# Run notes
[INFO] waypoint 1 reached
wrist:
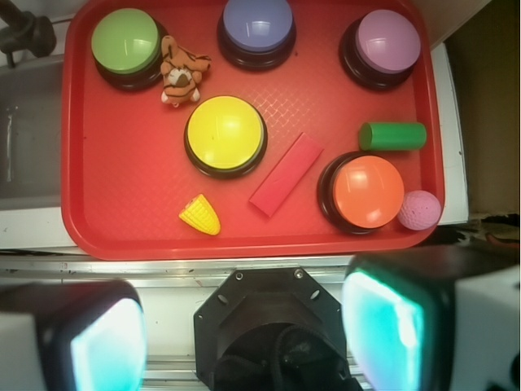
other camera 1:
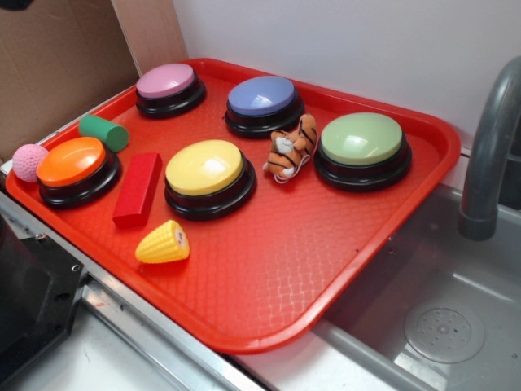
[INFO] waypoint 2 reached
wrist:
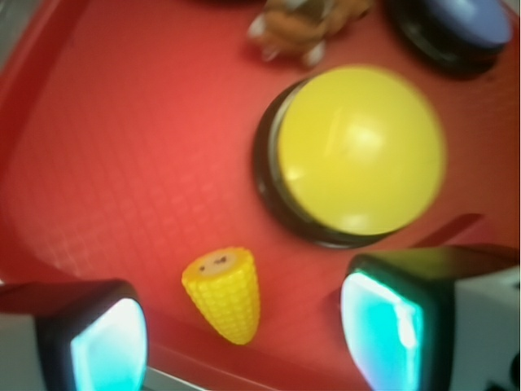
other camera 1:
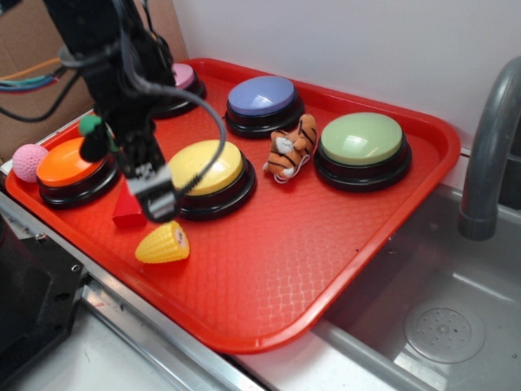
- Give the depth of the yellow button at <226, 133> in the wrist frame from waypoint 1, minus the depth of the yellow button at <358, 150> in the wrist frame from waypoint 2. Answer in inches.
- 6 inches.
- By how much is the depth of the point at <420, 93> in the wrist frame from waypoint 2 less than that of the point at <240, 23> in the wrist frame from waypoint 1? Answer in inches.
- 5 inches.
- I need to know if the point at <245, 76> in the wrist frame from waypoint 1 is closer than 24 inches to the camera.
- Yes.
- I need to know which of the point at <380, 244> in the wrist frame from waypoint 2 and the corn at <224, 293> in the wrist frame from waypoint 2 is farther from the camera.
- The point at <380, 244> in the wrist frame from waypoint 2.
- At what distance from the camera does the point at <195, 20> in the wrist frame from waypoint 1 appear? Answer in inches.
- 12 inches.
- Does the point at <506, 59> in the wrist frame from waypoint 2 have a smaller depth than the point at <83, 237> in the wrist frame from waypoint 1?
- Yes.
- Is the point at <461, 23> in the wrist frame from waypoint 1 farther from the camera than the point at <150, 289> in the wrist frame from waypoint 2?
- Yes.
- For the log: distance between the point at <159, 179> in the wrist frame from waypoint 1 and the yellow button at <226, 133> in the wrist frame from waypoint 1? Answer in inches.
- 4 inches.
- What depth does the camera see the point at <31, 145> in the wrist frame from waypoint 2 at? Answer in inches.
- 5 inches.
